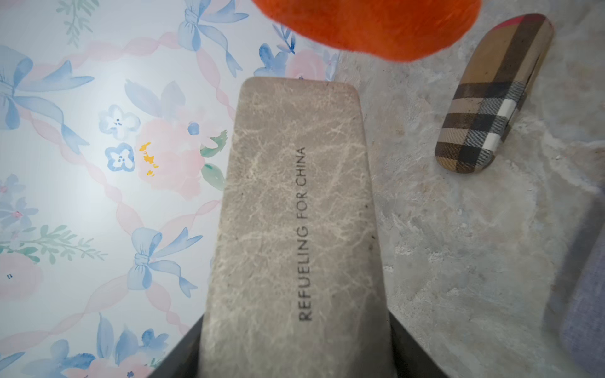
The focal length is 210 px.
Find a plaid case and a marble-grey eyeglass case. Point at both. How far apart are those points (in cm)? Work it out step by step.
Plaid case: pixel (491, 98), depth ~ 22.9 cm
Marble-grey eyeglass case: pixel (294, 212), depth ~ 8.4 cm
Offset in the image plane ~ 23.4 cm
Depth offset = 22.9 - 8.4 = 14.5 cm
Total distance = sqrt(offset in the image plane**2 + depth offset**2) = sqrt(23.4**2 + 14.5**2) = 27.5 cm
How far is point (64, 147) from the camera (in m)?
0.44
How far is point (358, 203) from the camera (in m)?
0.09
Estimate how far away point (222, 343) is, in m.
0.07
